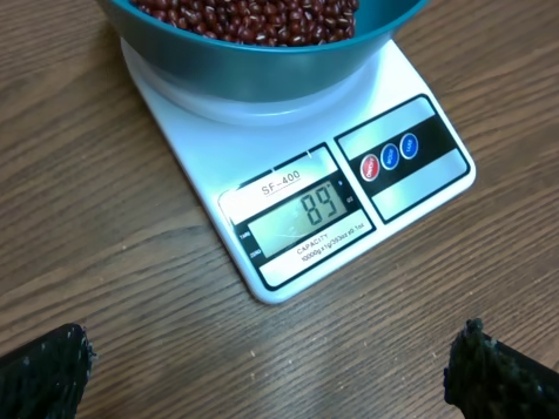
What vertical correction in the tool frame aligns the tool tip with the white scale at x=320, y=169? Reply in plain English. Answer: Should be 0.2cm up.
What is the projected distance from the fingertips to the blue bowl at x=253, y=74 along the approach direction? Reply in plain English. Answer: Looks like 8.3cm.
how far sideways is the white scale from the tool tip
Reply in plain English. Answer: It's 2.4cm to the right.
Is the pointing axis of your fingers within 3.2cm of the blue bowl? Answer: No
